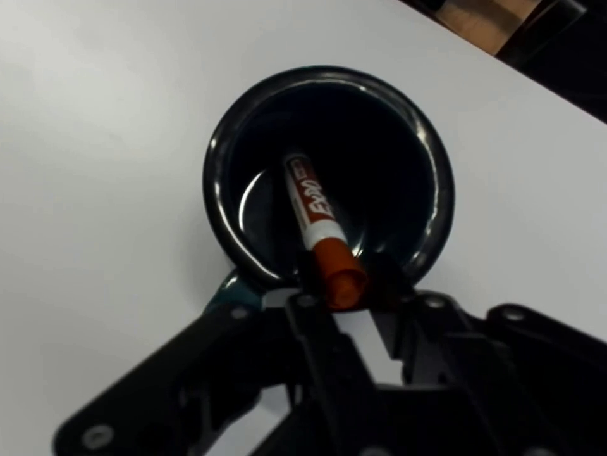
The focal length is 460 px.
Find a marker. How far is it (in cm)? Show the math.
Location: (344, 274)
Edges: (302, 236), (337, 222)
Apparent size = √((337 − 302)² + (236 − 222)²) = 38 px
True size ≈ 1.5 cm
Depth = focal length × true size ÷ apparent size = 460 × 1.5 ÷ 38 = 18.2 cm
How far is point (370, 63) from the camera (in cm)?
29.9
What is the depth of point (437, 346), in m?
0.103
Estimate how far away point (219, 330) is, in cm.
11.2
